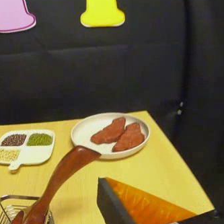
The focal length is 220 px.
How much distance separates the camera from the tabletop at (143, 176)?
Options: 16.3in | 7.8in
16.3in
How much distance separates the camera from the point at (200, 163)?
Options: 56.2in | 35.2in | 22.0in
35.2in
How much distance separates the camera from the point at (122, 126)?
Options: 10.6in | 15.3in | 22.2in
22.2in
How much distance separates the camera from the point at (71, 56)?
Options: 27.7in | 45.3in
27.7in
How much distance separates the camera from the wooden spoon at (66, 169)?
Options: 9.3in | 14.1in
9.3in
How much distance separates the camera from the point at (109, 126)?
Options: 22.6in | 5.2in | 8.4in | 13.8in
22.6in
